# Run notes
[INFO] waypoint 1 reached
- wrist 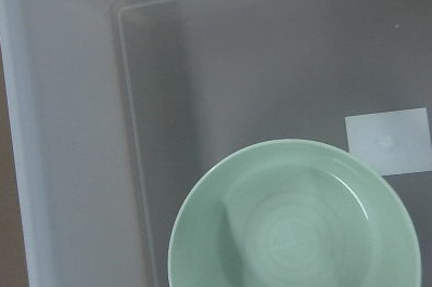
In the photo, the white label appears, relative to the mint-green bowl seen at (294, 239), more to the right.
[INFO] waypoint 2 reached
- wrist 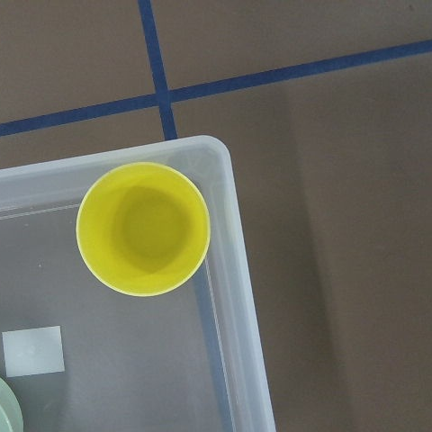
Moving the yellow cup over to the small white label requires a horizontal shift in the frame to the left.
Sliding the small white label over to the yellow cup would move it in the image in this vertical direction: up.
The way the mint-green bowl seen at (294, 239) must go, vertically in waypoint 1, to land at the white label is up.
